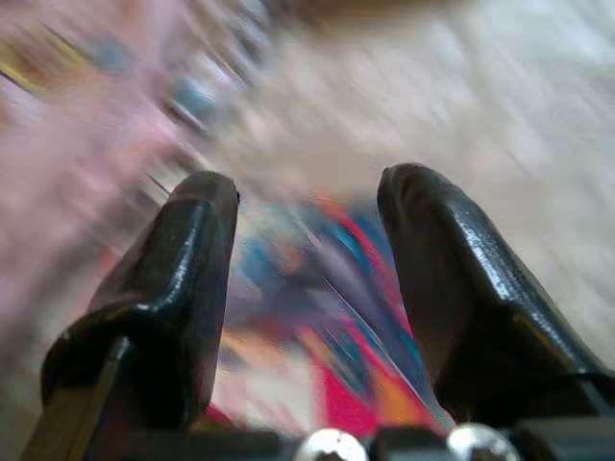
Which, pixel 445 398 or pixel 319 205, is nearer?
pixel 445 398

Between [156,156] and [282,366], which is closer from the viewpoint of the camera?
[282,366]

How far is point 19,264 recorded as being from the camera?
9.35 inches

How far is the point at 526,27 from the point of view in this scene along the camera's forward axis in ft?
1.16

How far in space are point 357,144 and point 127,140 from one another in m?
0.17

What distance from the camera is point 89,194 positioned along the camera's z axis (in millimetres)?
258

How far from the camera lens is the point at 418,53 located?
344mm

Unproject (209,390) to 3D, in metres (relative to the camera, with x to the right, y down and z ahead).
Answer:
(-0.018, 0.032, 0.074)

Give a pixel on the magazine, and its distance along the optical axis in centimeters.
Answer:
[317,317], 20.7 centimeters

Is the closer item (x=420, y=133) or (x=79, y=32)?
(x=420, y=133)

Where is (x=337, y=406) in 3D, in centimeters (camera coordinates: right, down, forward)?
(1.5, 8.6, 18.4)

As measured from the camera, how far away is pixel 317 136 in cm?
29.7

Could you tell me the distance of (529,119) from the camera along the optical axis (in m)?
0.29

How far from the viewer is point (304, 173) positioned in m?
0.28

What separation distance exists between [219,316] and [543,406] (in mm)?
59

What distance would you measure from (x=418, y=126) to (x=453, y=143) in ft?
0.10

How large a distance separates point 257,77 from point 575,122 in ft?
0.84

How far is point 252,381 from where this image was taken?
19.4cm
